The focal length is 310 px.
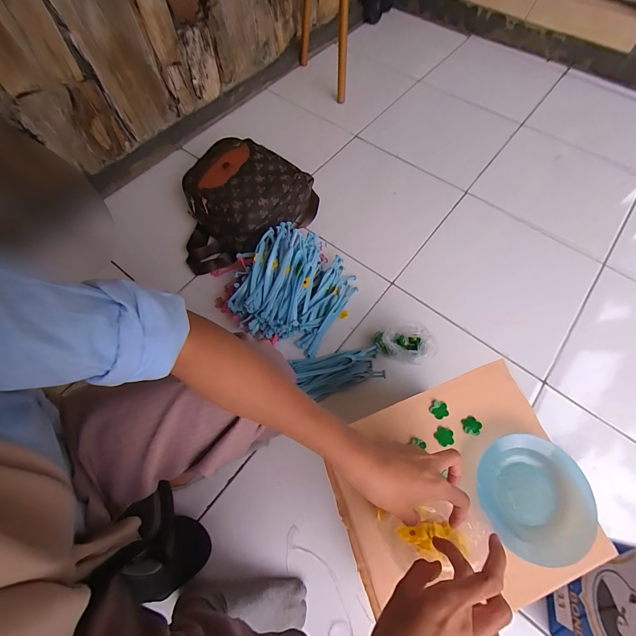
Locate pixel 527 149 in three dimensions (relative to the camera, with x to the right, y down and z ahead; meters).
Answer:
(0.675, -0.543, 1.016)

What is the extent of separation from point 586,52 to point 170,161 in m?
1.43

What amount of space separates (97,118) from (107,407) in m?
0.76

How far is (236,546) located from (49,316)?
1.772 feet

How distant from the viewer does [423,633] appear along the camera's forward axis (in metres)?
0.24

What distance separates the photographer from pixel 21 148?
68.2 cm

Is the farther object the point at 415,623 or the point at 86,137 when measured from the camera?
the point at 86,137

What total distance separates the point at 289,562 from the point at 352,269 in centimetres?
61.5

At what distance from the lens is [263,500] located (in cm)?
58.3

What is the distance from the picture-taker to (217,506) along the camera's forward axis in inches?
22.67

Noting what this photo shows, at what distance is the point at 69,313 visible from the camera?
20.5 cm

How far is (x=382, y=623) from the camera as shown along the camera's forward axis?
25.5cm

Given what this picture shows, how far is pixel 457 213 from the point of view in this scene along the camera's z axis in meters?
0.91

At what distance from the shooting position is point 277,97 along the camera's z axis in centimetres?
101.3

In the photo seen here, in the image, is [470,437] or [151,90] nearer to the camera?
[470,437]

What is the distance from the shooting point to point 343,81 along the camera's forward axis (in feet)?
3.31

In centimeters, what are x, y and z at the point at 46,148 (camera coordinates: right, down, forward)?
(-61.7, -38.4, 71.5)

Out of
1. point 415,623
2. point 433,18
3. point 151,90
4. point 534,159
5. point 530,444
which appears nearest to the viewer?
point 415,623

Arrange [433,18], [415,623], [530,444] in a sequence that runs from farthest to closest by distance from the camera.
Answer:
[433,18], [530,444], [415,623]

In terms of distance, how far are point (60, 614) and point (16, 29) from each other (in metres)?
0.92

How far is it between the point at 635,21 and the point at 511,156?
0.54 metres

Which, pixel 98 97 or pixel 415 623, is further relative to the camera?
pixel 98 97

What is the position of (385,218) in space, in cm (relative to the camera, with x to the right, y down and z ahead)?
(21.2, -31.3, 98.9)
